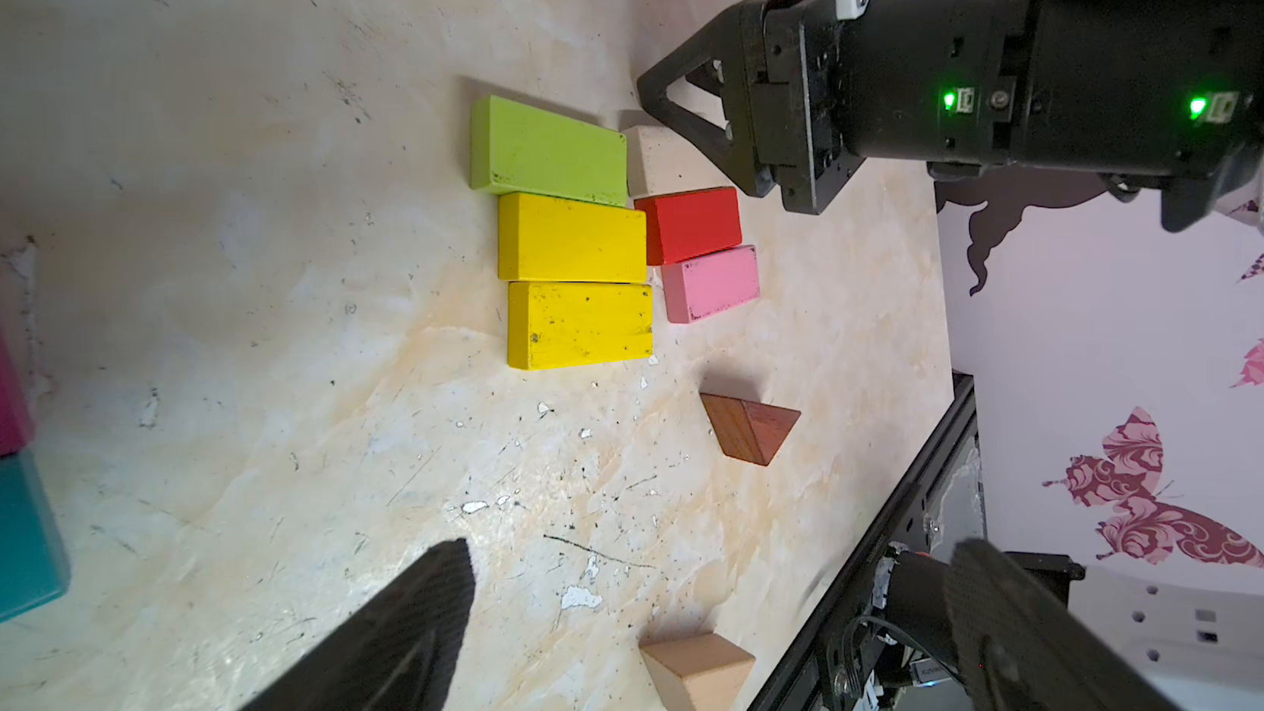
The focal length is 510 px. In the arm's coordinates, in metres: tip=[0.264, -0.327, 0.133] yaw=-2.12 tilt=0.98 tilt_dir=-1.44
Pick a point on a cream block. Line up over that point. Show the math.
Cream block: pixel (662, 164)
Spot straight below the gripper: (440, 464)
Gap right in the picture ≈ 0.093 m
Gap up in the picture ≈ 0.116 m
Picture right, in the arm's axes = (cos(yaw), sin(yaw)) = (cos(-2.12), sin(-2.12)) = (-0.522, -0.853)
Picture up, in the arm's axes = (-sin(yaw), cos(yaw)) = (0.853, -0.522)
Move = gap right × picture right + gap up × picture up = 0.093 × (-0.522, -0.853) + 0.116 × (0.853, -0.522) = (0.050, -0.140) m
Target = tip + move = (0.264, -0.327) + (0.050, -0.140) = (0.314, -0.467) m
Length of the move = √(0.050² + (-0.140)²) = 0.149 m
Lined up before the move (within 0.02 m)? 0.149 ≥ 0.02, so no
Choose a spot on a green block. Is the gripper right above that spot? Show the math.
Green block: pixel (548, 152)
Spot straight below the gripper: (440, 464)
Gap right in the picture ≈ 0.028 m
Gap up in the picture ≈ 0.104 m
Picture right, in the arm's axes = (cos(yaw), sin(yaw)) = (cos(-2.12), sin(-2.12)) = (-0.522, -0.853)
Picture up, in the arm's axes = (-sin(yaw), cos(yaw)) = (0.853, -0.522)
Move = gap right × picture right + gap up × picture up = 0.028 × (-0.522, -0.853) + 0.104 × (0.853, -0.522) = (0.074, -0.078) m
Target = tip + move = (0.264, -0.327) + (0.074, -0.078) = (0.338, -0.405) m
Length of the move = √(0.074² + (-0.078)²) = 0.108 m
Lined up (within 0.02 m)? 0.108 ≥ 0.02, so no
